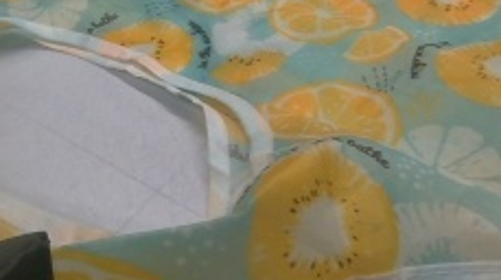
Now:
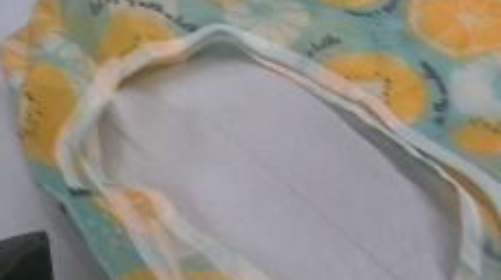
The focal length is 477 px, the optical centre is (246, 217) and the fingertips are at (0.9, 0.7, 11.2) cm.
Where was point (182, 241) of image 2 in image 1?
out of view
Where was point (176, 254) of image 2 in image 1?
out of view
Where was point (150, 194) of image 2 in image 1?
out of view
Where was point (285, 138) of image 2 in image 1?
[69, 104]
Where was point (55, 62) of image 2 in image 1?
out of view
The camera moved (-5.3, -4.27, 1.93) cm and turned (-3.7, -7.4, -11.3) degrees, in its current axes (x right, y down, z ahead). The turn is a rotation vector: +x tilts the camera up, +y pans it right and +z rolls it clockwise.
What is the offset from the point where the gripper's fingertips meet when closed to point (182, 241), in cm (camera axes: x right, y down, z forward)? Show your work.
In image 1: out of view, so can't triangulate
Estimated depth ≈ 14.7 cm
Right of the camera = (x - centre x) * depth / focal length = (182 - 246) * 14.7 / 477 = -2.0 cm
Down from the camera = (y - centre y) * depth / focal length = (241 - 217) * 14.7 / 477 = 0.7 cm
From the fingertips = (right, down, depth) - fingertips = (-2.0, 0.7, 14.7) - (0.9, 0.7, 11.2) = (-2.9, 0.0, 3.5) cm
Between the fingers? no
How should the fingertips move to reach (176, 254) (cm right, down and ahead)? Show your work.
In image 1: out of view, so can't triangulate
Estimated depth ≈ 14.3 cm
Right of the camera = (x - centre x) * depth / focal length = (176 - 246) * 14.3 / 477 = -2.1 cm
Down from the camera = (y - centre y) * depth / focal length = (254 - 217) * 14.3 / 477 = 1.1 cm
From the fingertips = (right, down, depth) - fingertips = (-2.1, 1.1, 14.3) - (0.9, 0.7, 11.2) = (-3.0, 0.4, 3.1) cm
Between the fingers? no
